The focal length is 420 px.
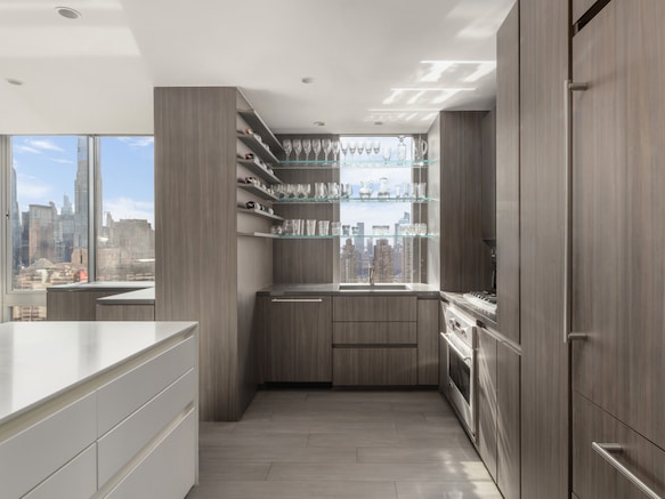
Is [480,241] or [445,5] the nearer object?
[445,5]

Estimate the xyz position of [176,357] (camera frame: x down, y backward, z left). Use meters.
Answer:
(0.53, -2.08, 0.77)

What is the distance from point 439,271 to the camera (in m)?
3.97

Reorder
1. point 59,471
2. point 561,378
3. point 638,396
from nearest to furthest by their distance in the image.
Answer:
point 638,396
point 59,471
point 561,378

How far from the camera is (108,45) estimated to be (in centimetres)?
260

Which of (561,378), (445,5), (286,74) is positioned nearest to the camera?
(561,378)

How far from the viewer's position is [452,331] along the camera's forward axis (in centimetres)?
332

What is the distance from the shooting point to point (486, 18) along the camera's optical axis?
2.27 meters

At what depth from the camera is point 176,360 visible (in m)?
2.08

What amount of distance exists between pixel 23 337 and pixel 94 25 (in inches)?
67.5

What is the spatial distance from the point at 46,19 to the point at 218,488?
2751 mm

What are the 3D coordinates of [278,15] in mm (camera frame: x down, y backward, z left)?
(-1243, -2249, 284)

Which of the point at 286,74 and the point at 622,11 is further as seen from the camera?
the point at 286,74

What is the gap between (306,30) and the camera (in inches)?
94.6

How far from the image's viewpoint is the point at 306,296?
3940 millimetres

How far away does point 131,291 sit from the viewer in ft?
13.8

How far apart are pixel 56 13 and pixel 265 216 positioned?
232 centimetres

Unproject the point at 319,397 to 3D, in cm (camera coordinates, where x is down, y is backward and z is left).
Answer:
(134, -381, 11)

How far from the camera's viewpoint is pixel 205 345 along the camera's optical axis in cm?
334

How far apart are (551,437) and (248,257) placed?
271 cm

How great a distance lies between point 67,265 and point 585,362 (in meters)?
5.25

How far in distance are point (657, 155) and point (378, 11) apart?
5.61 ft
